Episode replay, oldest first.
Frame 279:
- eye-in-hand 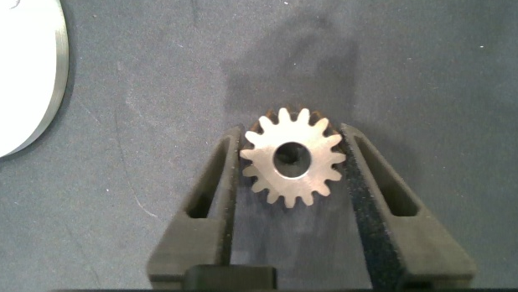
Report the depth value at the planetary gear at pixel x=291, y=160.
I'd say 12.5cm.
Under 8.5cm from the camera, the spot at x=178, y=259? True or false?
true
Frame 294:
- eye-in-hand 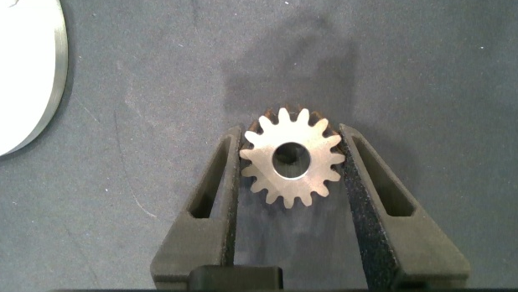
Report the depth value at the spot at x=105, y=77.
I'd say 13.4cm.
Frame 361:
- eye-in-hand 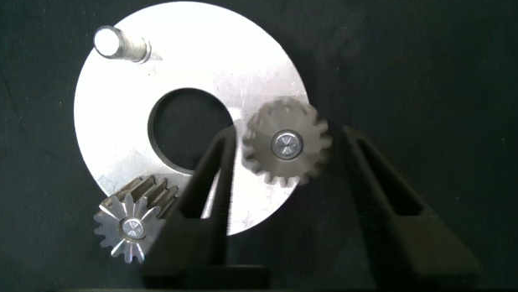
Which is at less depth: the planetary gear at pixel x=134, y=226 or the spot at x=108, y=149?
The planetary gear at pixel x=134, y=226, I think.
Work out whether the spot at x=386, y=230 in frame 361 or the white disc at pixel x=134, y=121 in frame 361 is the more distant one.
The white disc at pixel x=134, y=121 in frame 361, I'd say.
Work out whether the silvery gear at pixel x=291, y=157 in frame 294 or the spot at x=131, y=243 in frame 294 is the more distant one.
It would be the spot at x=131, y=243 in frame 294.
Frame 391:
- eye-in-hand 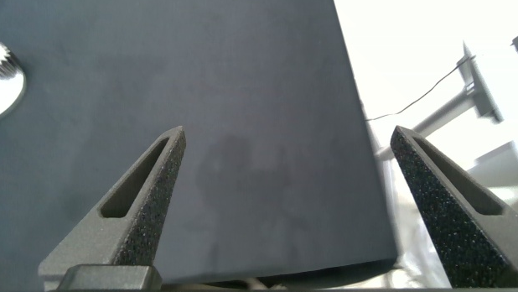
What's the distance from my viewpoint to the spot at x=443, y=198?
Approximately 8.7cm.
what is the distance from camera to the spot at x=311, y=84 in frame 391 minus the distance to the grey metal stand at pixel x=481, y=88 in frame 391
Roughly -16.9cm.
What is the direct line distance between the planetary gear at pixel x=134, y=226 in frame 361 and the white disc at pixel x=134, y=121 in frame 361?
About 5.9cm, straight-line.
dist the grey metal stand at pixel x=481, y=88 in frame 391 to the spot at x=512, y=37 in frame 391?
About 12.7cm, straight-line.
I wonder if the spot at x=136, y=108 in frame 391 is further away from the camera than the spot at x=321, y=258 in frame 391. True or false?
true
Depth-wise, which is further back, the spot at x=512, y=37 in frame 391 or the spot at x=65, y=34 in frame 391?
Farther: the spot at x=512, y=37 in frame 391
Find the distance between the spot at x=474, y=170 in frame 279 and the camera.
Depth: 12.5cm.
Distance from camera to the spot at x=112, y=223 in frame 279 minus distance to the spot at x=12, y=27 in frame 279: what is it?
Depth difference is 2.9cm.
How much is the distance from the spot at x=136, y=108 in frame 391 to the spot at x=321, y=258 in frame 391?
My estimate is 34.1cm.
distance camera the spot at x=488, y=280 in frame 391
About 6.9cm.
